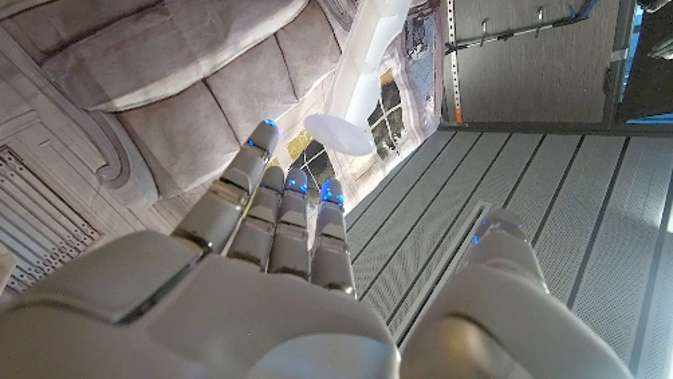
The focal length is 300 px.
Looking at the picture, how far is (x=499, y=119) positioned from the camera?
229.8cm

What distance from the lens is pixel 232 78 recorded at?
1.896 ft

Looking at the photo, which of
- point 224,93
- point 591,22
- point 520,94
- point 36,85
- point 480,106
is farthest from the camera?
point 480,106

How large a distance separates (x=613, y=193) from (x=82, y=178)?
6.836ft

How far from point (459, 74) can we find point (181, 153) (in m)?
2.254

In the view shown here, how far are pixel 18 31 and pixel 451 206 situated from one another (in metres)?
1.877

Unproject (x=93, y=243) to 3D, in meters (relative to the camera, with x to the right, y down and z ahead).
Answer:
(-0.438, 0.089, 0.511)

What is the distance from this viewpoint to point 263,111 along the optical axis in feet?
2.129

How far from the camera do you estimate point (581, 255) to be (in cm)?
136.2

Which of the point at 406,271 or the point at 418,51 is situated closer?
the point at 418,51

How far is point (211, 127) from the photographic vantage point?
0.552 m

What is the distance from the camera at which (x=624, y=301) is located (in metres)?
1.166

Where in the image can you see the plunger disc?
[339, 134]

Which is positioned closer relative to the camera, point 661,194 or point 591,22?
point 661,194

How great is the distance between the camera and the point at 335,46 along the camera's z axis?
768mm

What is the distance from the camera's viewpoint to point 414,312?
141.0 cm

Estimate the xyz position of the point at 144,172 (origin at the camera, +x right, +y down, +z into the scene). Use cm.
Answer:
(-35.2, -2.9, 53.0)

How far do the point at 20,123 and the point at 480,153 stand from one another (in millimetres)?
2286
